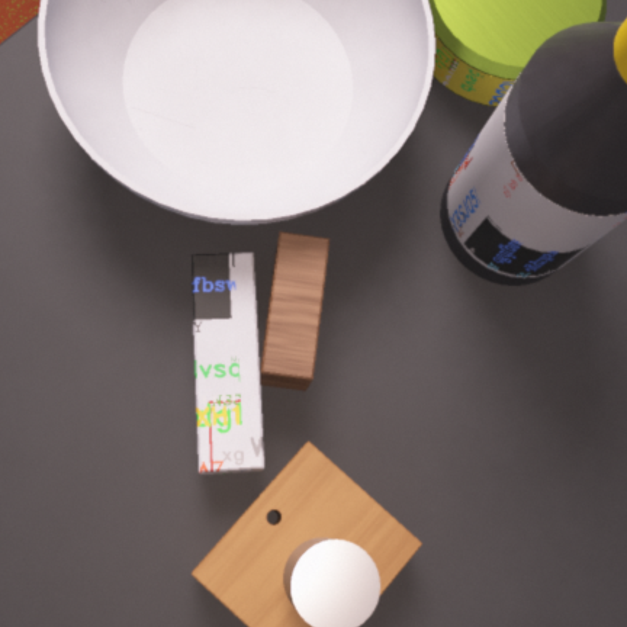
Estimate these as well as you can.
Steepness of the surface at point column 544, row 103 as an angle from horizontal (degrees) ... 59
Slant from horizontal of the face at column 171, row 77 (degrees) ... 0
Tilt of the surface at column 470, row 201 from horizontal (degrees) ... 90
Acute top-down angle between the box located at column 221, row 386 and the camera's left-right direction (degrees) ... 86
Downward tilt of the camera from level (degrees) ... 76
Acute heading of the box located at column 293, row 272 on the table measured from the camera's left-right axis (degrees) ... 83
